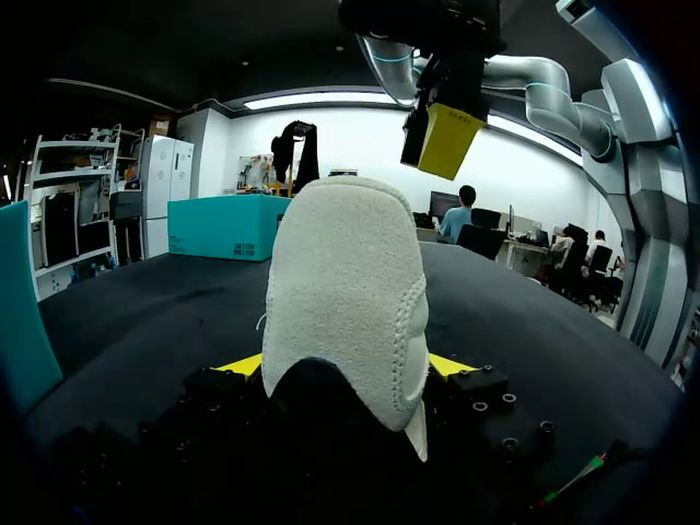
Query: Which object, the spot at x=450, y=235 or the spot at x=319, y=168, has more distance to the camera?
Result: the spot at x=319, y=168
Query: In this image, which is closer: the spot at x=515, y=292 or the spot at x=442, y=235?
Result: The spot at x=515, y=292 is in front.
Query: How far is the spot at x=481, y=207 from me, looking through this camera?
Result: Approximately 291 centimeters.
Query: From this vantage point, how far off is the spot at x=533, y=273?
Result: 259 centimeters or so.
Query: What depth does the camera see the spot at x=202, y=136 at?
Result: 257 centimeters or so.
Query: how far is it the spot at x=515, y=292 to the spot at x=450, y=235
Result: Just about 208 centimeters.
